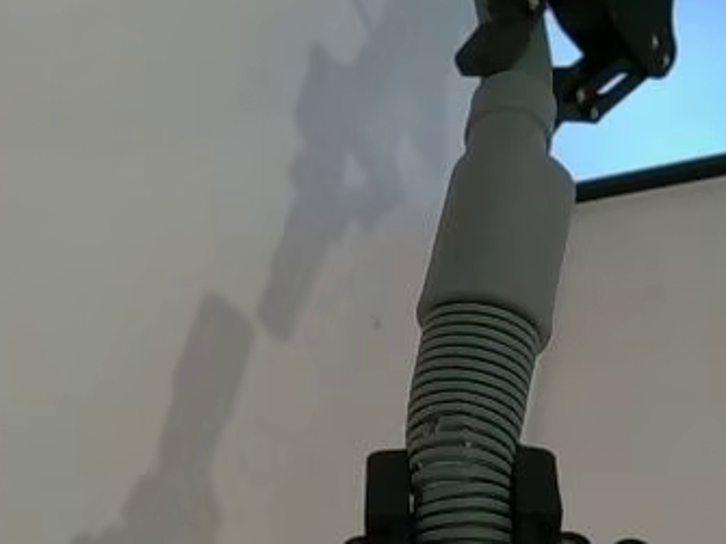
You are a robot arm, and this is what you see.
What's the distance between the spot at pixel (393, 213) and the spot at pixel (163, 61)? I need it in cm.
That's roughly 21.0 centimetres.
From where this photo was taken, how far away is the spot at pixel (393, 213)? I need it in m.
Looks like 0.530 metres.
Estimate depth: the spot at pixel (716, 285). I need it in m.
About 0.759 metres.
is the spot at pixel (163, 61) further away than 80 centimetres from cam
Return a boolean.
False
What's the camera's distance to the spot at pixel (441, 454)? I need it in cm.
16.4 centimetres, roughly.
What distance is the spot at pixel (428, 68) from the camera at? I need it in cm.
It's about 62.7 centimetres away.
